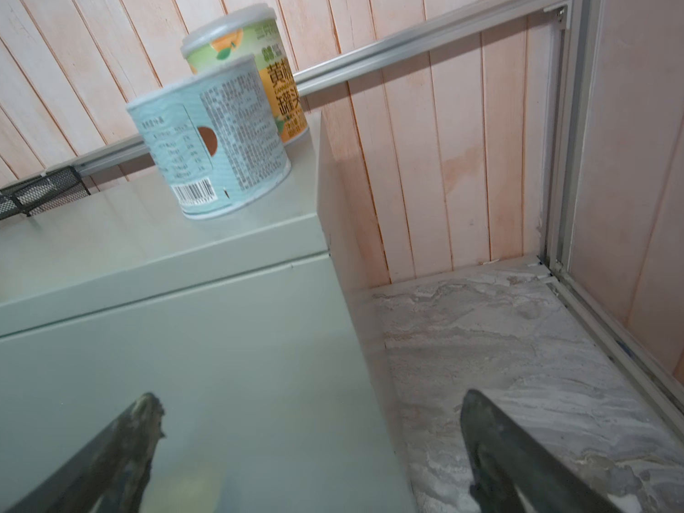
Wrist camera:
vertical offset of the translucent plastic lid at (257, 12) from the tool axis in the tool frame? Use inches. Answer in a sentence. For the arm to point straight at the translucent plastic lid at (257, 12), its up/down shift in the gripper frame is 4.7 inches up.
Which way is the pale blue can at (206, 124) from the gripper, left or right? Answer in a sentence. Compared with the jaws, the pale blue can at (206, 124) is off to the left.
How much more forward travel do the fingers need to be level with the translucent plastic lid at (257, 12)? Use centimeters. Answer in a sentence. Along the gripper's pointing direction, the translucent plastic lid at (257, 12) lies ahead of the fingertips by 18.9 centimeters.
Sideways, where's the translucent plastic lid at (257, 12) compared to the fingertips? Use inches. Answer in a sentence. Taken left-right from the claw, the translucent plastic lid at (257, 12) is located 1.2 inches left.
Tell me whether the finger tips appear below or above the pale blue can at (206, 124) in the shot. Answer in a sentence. In the shot, the finger tips are below the pale blue can at (206, 124).
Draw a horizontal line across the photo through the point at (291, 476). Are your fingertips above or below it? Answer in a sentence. The fingertips appear above the point at (291, 476) in the photo.
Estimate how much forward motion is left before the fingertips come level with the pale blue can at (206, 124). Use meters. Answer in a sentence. The axial distance from the jaws to the pale blue can at (206, 124) is 0.095 meters.
